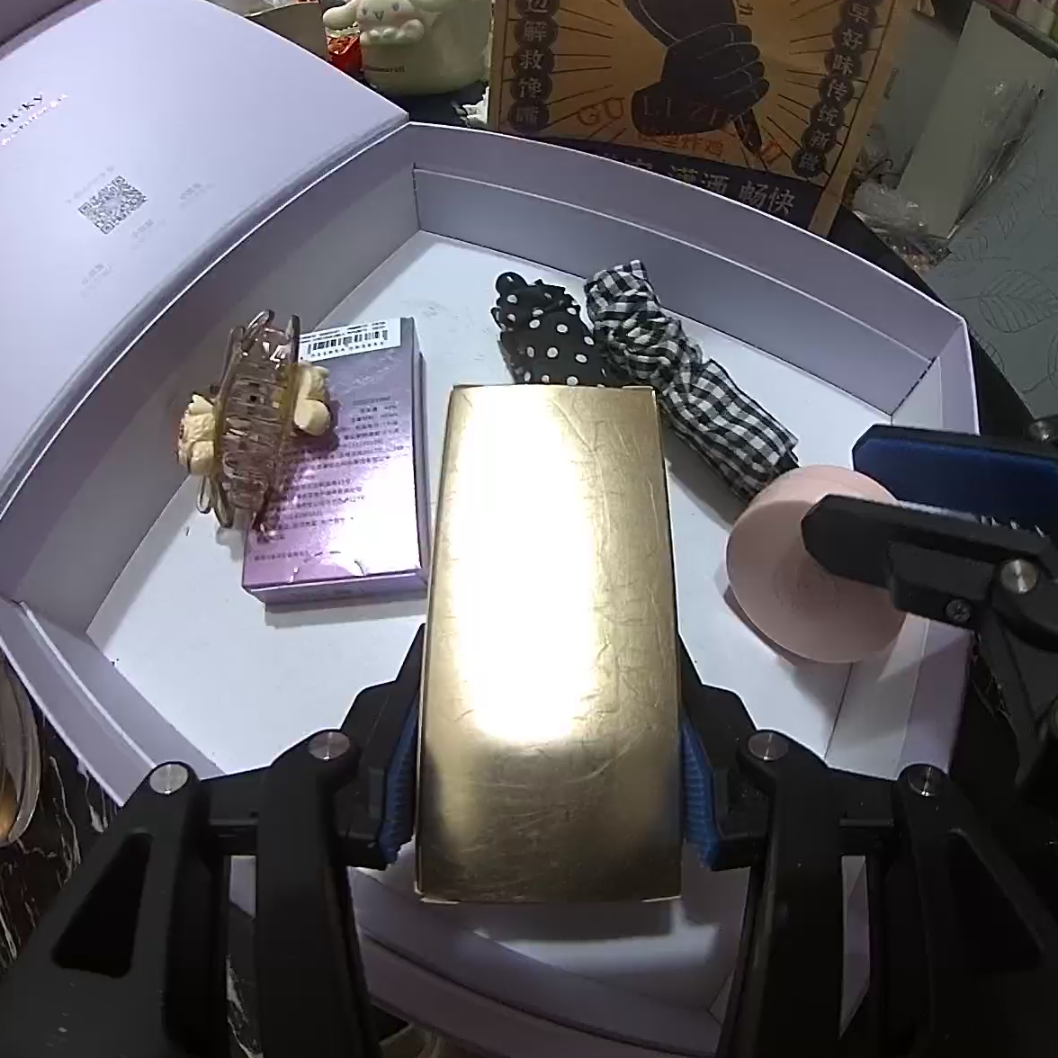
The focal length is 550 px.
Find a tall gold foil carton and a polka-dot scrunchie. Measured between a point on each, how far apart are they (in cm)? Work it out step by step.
Tall gold foil carton: pixel (548, 609), depth ≈ 9.4 cm
Polka-dot scrunchie: pixel (548, 340), depth ≈ 16.0 cm
Offset across the image ≈ 6.6 cm
Depth offset = 16.0 - 9.4 = 6.6 cm
Straight-line distance = sqrt(offset across the image^2 + depth offset^2) = sqrt(6.6^2 + 6.6^2) = 9.3 cm
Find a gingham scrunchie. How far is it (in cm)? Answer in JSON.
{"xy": [680, 373], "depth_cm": 14.8}
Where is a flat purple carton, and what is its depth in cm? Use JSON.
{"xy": [349, 518], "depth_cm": 14.0}
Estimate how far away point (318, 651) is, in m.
0.137
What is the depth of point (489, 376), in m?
0.183
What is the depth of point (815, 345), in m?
0.181
